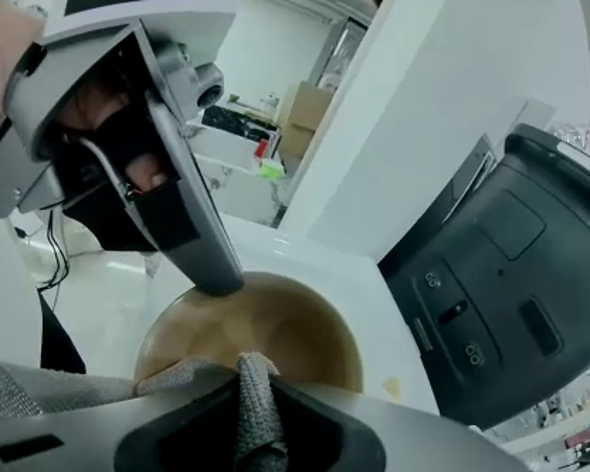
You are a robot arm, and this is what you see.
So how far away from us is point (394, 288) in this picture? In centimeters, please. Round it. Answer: about 68 centimetres
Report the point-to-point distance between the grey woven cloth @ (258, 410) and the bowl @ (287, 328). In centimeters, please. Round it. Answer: about 6 centimetres
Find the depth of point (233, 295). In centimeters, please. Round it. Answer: about 12 centimetres
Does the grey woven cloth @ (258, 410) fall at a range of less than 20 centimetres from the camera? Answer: yes
